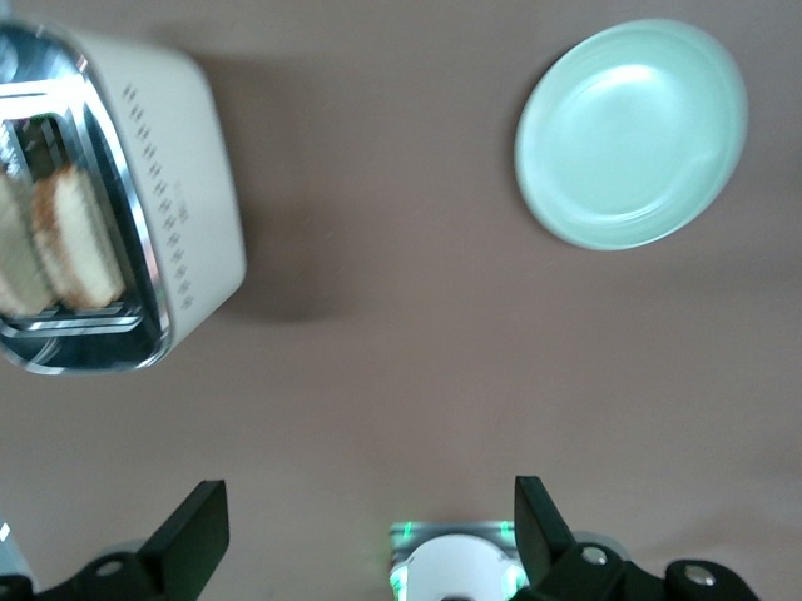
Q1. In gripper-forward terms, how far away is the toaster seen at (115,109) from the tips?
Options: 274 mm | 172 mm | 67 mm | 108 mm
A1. 172 mm

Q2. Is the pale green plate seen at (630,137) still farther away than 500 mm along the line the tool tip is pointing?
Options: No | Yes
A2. No

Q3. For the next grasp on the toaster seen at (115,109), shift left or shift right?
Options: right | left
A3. left

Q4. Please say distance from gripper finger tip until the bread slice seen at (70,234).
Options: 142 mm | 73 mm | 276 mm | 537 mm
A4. 276 mm

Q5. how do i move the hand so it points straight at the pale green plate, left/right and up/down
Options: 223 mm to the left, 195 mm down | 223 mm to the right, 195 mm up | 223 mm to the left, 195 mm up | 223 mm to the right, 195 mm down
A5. 223 mm to the right, 195 mm up

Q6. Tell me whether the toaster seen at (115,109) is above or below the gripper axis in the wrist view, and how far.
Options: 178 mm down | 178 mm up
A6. 178 mm up

